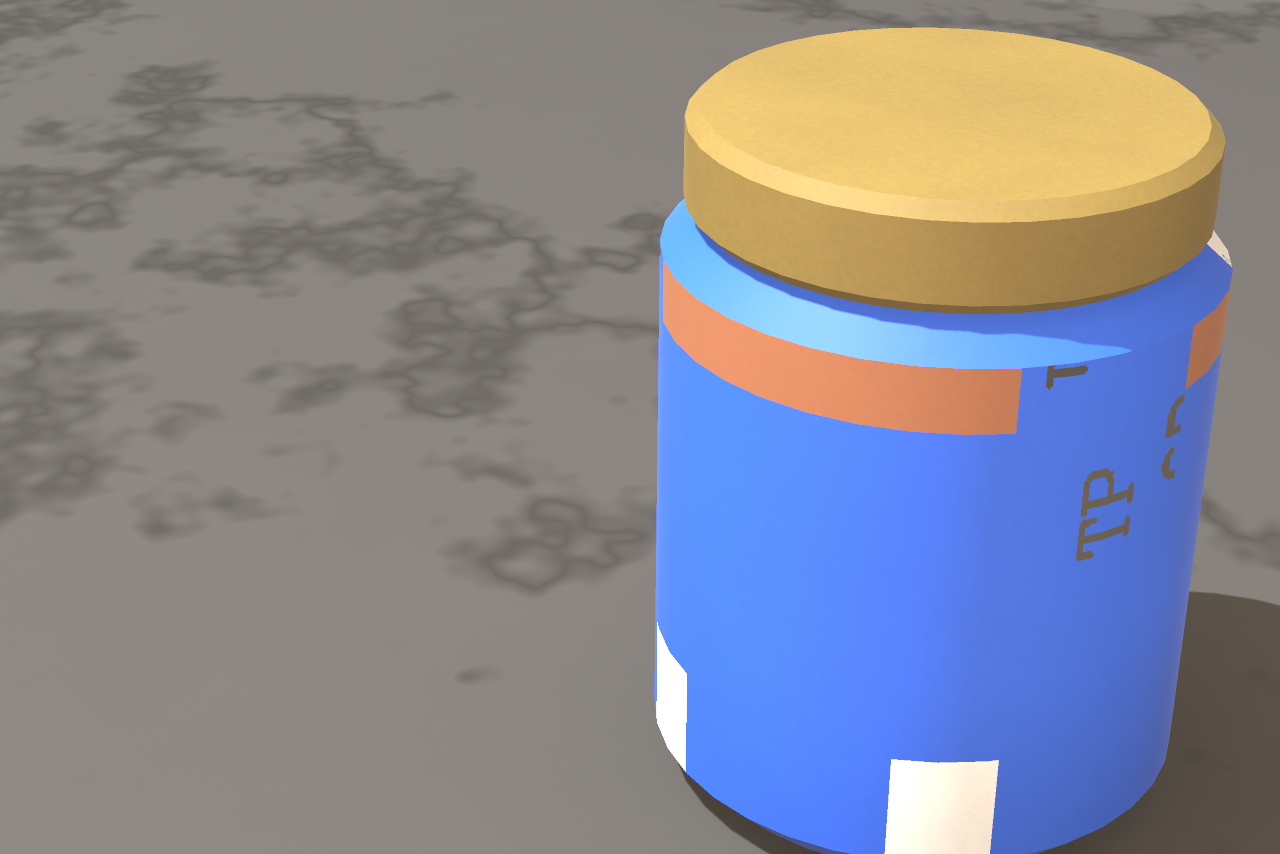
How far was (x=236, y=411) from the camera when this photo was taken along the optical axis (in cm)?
45.1

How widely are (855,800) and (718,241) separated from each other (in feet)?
0.259

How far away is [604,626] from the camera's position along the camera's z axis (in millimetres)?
384

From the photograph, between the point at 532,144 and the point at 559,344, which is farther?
the point at 532,144

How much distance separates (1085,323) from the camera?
11.37 inches

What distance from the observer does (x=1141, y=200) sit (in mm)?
285

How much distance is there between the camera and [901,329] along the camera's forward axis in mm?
287

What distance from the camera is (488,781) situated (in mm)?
346

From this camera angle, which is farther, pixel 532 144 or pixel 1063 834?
pixel 532 144

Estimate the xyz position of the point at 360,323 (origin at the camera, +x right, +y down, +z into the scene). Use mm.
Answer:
(-58, -22, 488)

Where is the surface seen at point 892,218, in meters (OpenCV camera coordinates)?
(0.030, -0.025, 0.281)

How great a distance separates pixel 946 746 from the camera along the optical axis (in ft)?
1.019

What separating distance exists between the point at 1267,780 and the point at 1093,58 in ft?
0.362

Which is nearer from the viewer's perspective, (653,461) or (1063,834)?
(1063,834)

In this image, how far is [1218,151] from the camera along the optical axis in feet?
0.983

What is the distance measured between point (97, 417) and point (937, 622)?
0.678 ft

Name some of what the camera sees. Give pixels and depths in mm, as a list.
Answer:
- jar (933, 435): 289 mm

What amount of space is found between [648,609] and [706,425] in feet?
0.282
